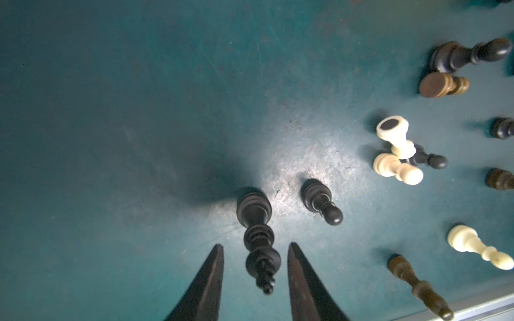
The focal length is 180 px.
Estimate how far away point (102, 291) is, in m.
0.14
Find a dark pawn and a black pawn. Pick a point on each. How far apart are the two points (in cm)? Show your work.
Dark pawn: at (316, 195), depth ≈ 12.4 cm
Black pawn: at (434, 161), depth ≈ 11.7 cm
Gap across the image ≈ 7.7 cm
Depth gap = 12.4 - 11.7 = 0.7 cm
Straight-line distance = sqrt(gap across the image^2 + depth gap^2) = sqrt(7.7^2 + 0.7^2) = 7.7 cm
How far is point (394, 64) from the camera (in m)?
0.12
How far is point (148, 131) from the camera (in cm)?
11.5
